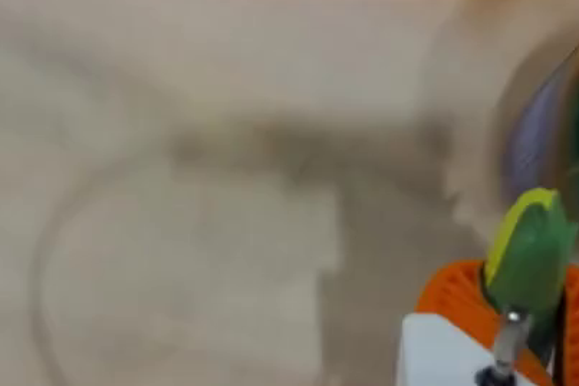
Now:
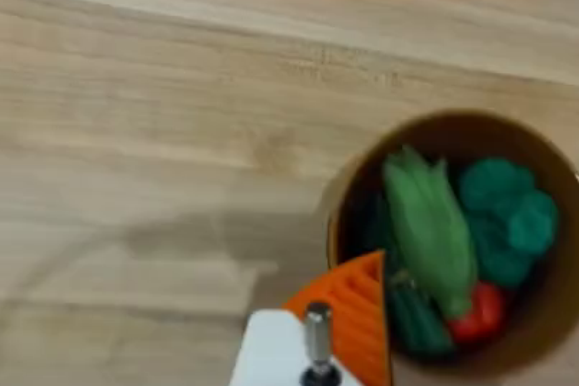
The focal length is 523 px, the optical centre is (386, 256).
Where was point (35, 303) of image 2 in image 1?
[244, 118]
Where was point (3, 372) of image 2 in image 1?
[209, 173]
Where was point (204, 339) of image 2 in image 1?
[379, 187]
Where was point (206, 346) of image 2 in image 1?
[379, 194]
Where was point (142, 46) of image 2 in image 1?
out of view
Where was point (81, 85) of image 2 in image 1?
out of view
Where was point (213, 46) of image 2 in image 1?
out of view
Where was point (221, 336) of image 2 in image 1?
[394, 188]
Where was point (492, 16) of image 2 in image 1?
out of view
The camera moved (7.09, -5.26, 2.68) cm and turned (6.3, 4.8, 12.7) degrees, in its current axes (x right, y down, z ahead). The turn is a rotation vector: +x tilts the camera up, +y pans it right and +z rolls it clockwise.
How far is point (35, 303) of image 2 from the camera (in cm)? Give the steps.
Match in image 1: (244, 118)
Lens distortion: small
With the camera's turn undone = (244, 118) rotated by (-6.3, -4.8, -12.7) degrees = (178, 214)
Shift in x = 178 - 35 = 143 px
Pixels from centre = 178 - 386 = -208 px
Depth = (focal length × move right - pixels from centre × move ahead) / shift = (523 × 7.09 - (-208) × 2.68) / 143 = (3708.07 - (-557.44)) / 143 = 4265.51 / 143 = 29.8 cm
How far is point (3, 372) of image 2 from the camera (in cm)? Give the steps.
Match in image 1: (209, 173)
Lens distortion: small
With the camera's turn undone = (209, 173) rotated by (-6.3, -4.8, -12.7) degrees = (152, 276)
Shift in x = 152 - 3 = 149 px
Pixels from centre = 152 - 386 = -234 px
Depth = (focal length × move right - pixels from centre × move ahead) / shift = (523 × 7.09 - (-234) × 2.68) / 149 = (3708.07 - (-627.12)) / 149 = 4335.19 / 149 = 29.1 cm
